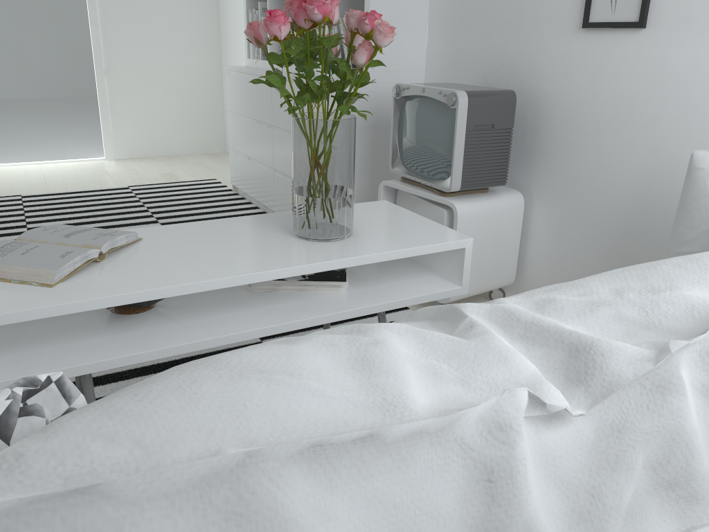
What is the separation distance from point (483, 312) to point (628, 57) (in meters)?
1.87

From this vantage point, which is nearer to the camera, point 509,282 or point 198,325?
point 198,325

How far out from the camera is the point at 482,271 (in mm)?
2321

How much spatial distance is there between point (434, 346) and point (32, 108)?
374 inches

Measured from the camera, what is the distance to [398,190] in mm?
2518

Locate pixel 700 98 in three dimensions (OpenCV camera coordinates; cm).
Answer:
(98, -47, 173)

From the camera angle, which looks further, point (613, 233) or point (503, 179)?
point (503, 179)

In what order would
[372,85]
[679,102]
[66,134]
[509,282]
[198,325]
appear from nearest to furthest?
[198,325], [679,102], [509,282], [372,85], [66,134]

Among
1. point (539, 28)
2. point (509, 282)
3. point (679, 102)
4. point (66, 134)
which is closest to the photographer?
point (679, 102)

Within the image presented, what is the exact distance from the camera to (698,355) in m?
0.33

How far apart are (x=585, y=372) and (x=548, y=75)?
6.91ft

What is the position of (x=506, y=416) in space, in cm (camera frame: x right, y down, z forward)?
(7, 7, 27)

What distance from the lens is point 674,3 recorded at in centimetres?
176

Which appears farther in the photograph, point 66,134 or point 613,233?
point 66,134

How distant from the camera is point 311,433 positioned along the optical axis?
0.22 metres

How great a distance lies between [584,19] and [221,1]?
3.93 m

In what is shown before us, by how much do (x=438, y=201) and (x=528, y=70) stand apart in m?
0.60

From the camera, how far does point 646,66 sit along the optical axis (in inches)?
73.3

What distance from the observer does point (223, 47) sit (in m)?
5.29

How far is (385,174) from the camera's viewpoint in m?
2.91

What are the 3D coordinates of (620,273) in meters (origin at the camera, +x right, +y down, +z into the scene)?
(0.18, 0.00, 0.41)

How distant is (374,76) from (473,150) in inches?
31.1

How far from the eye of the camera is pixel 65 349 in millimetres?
1291
